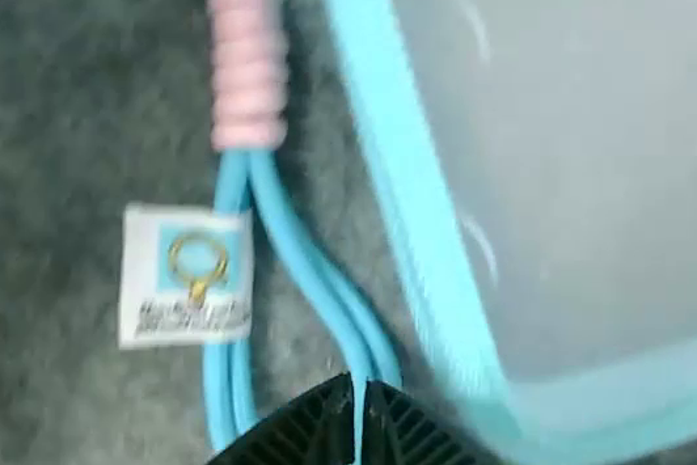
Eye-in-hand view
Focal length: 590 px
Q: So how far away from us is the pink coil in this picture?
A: Somewhere near 12.0 centimetres.
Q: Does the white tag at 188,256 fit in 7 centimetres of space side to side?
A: Yes.
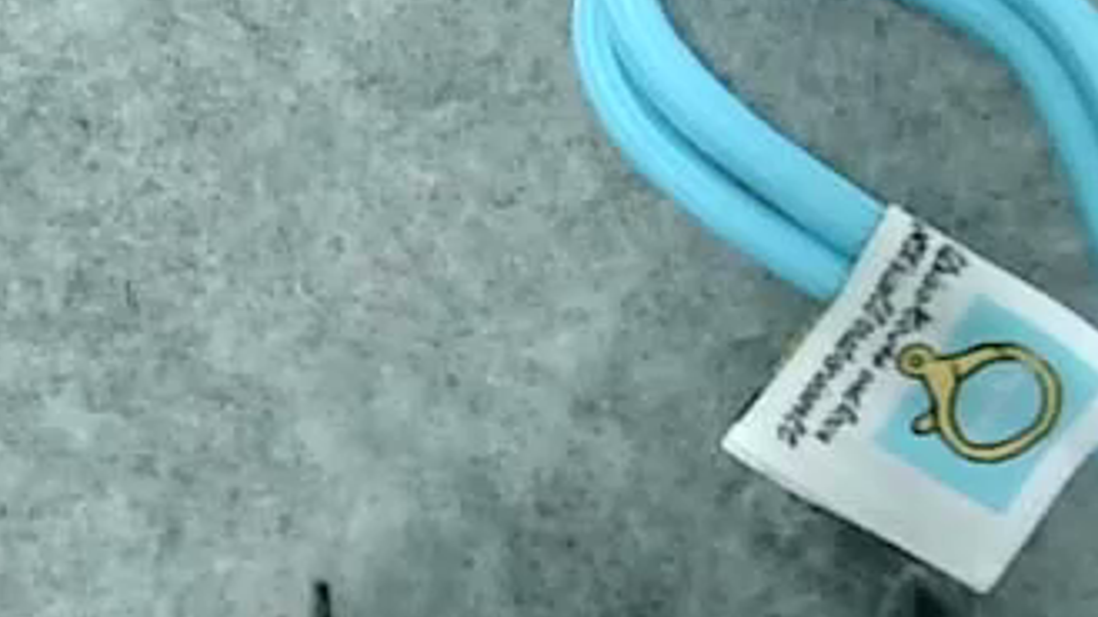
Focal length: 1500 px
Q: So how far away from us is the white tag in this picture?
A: Somewhere near 14.0 centimetres.
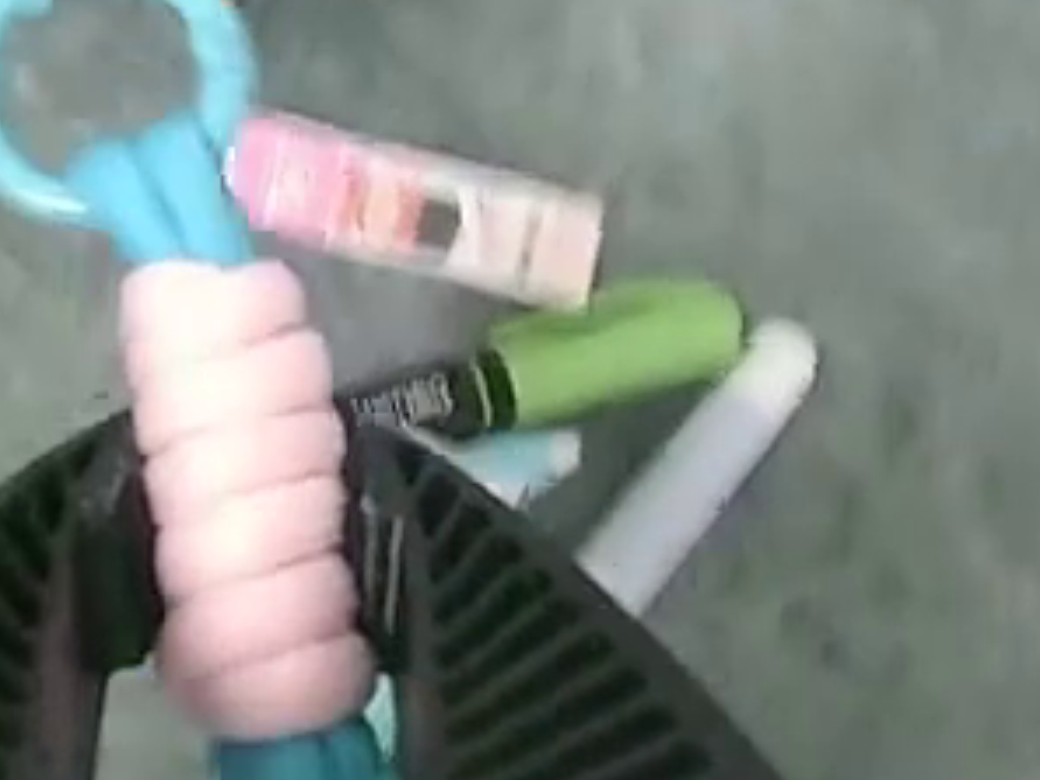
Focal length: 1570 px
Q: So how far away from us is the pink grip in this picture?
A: Somewhere near 12.2 centimetres.
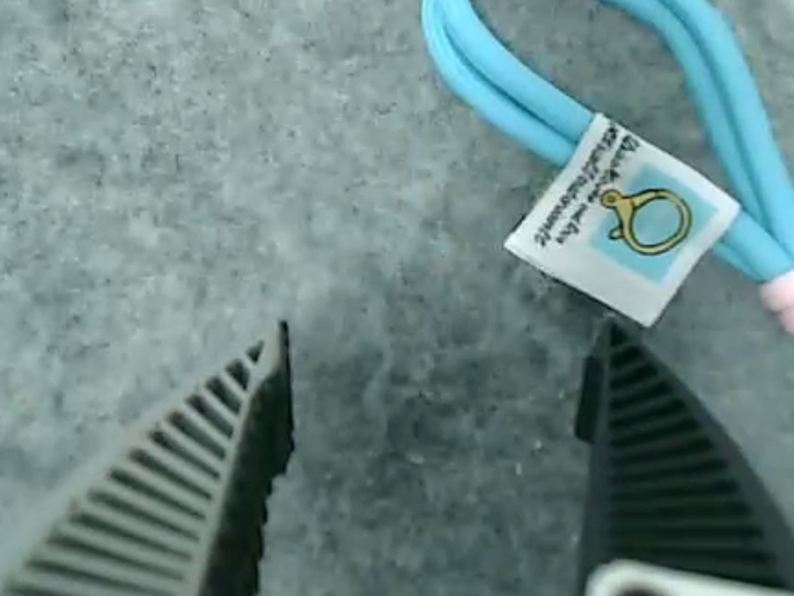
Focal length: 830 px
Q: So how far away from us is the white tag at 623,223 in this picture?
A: Somewhere near 13.9 centimetres.
